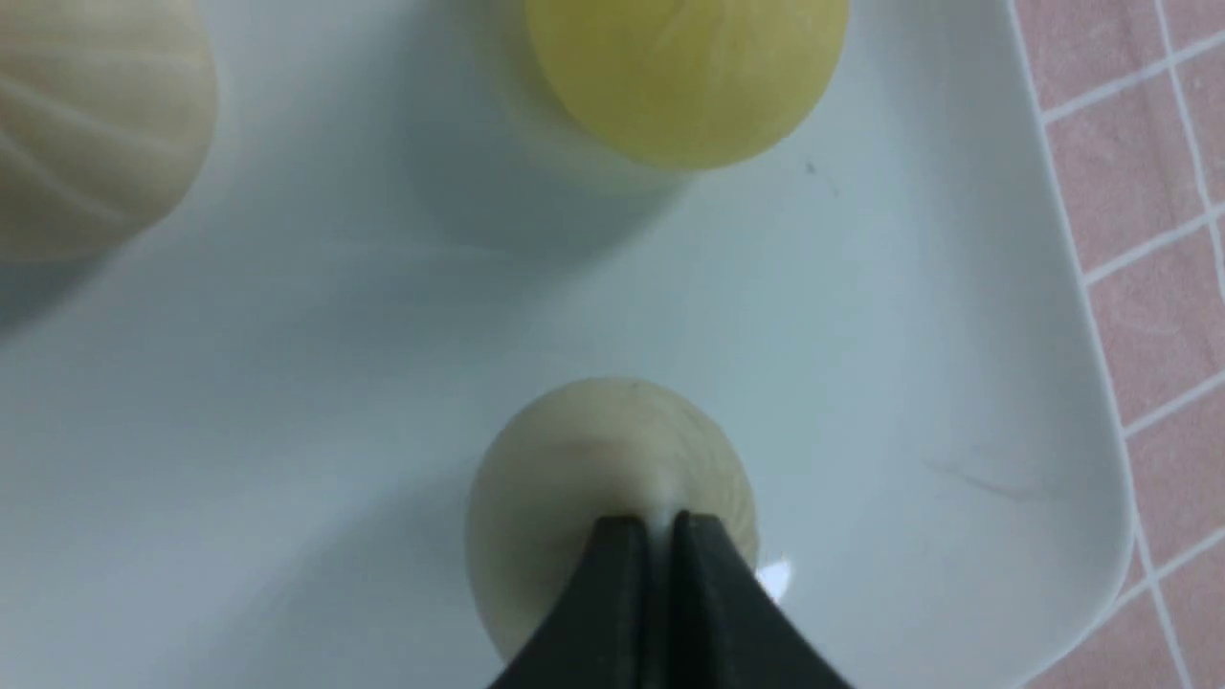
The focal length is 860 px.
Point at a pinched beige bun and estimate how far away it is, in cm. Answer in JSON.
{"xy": [612, 450], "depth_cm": 12.3}
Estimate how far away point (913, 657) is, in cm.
19.3
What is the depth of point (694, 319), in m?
0.173
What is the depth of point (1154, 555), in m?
0.227
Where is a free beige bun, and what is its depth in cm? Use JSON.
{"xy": [87, 125], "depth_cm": 10.4}
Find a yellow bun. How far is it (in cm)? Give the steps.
Pixel: (684, 77)
Opposite edges: (548, 85), (828, 85)
Size in the image = 828 - 548 = 280 px
Actual size ~ 4.6 cm
Distance from the camera = focal length * actual size / size in the image = 860 * 4.6 / 280 = 14.1 cm
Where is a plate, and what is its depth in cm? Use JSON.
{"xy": [957, 402], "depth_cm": 19.5}
